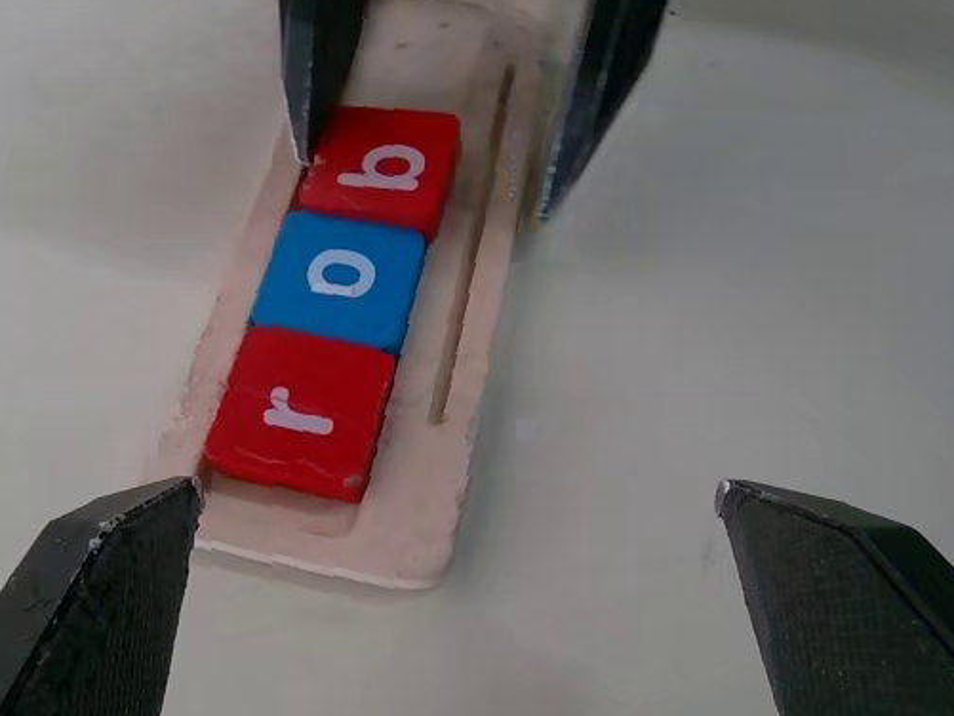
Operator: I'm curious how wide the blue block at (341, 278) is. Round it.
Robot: 0.03 metres
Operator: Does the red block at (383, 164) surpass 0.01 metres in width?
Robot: yes
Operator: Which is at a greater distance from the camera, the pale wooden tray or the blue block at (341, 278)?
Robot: the pale wooden tray
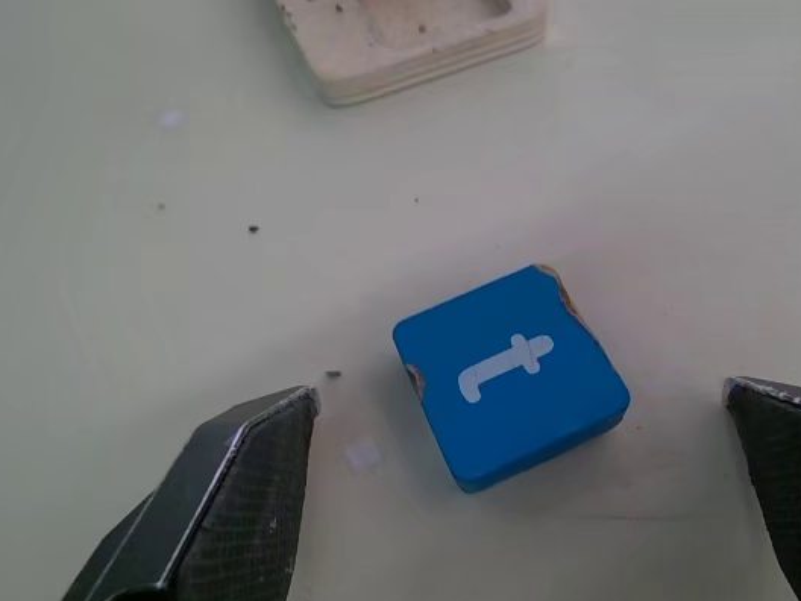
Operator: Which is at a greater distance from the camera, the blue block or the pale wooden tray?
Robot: the pale wooden tray
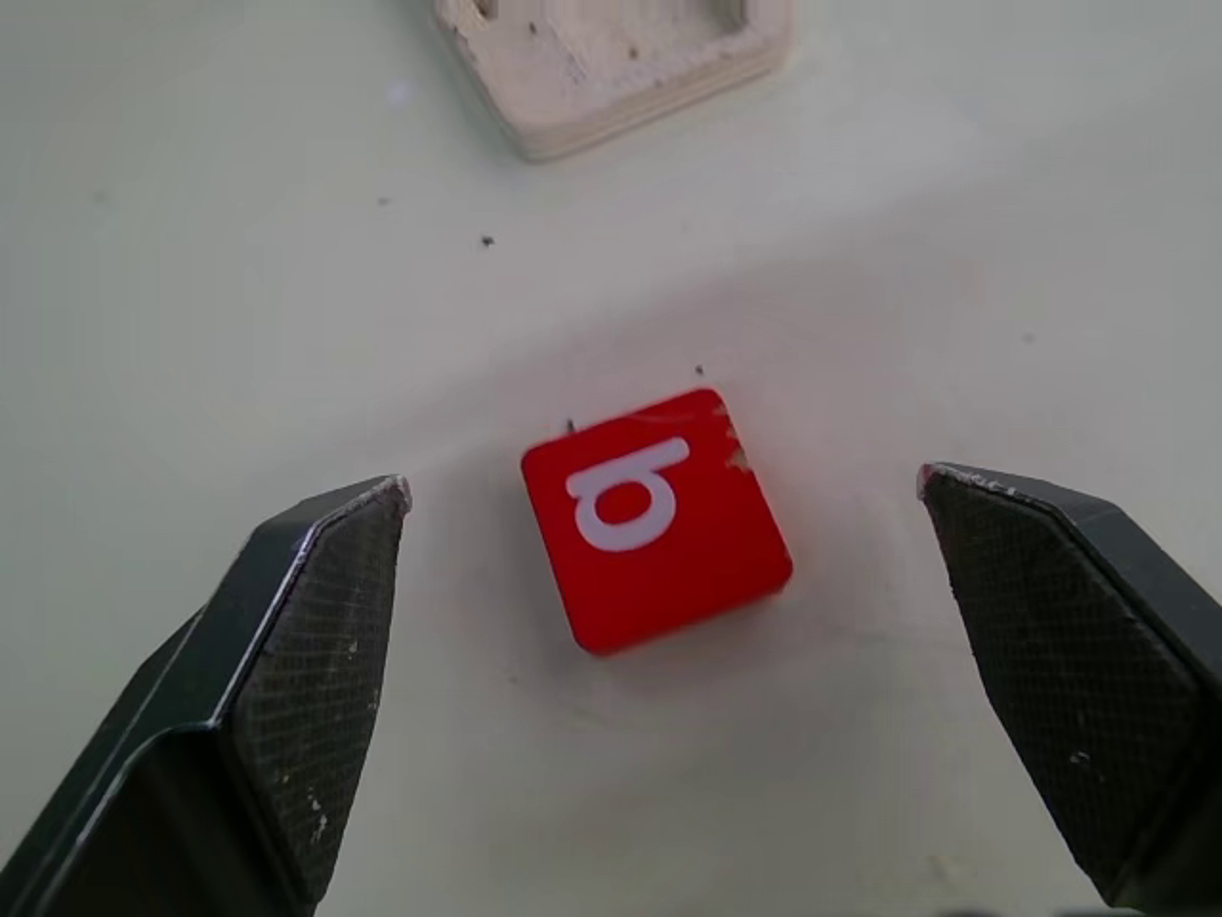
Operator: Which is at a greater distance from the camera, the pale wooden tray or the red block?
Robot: the pale wooden tray
